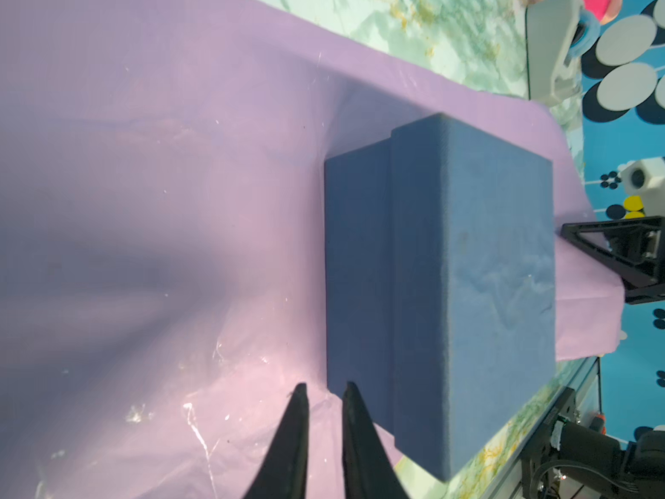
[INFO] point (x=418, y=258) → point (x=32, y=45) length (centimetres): 15.1
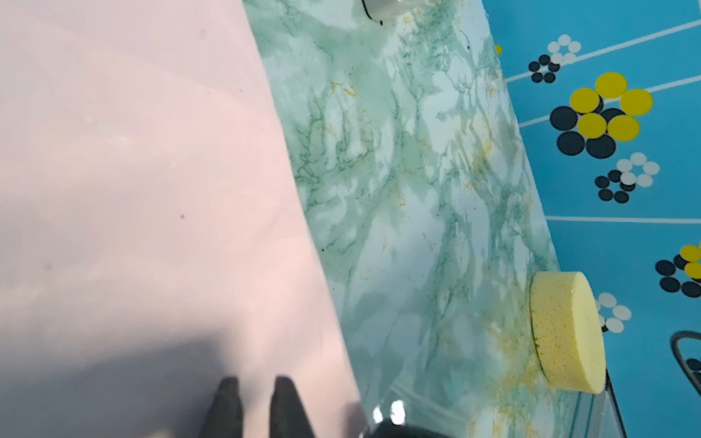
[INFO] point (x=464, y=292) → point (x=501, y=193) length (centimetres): 14.0
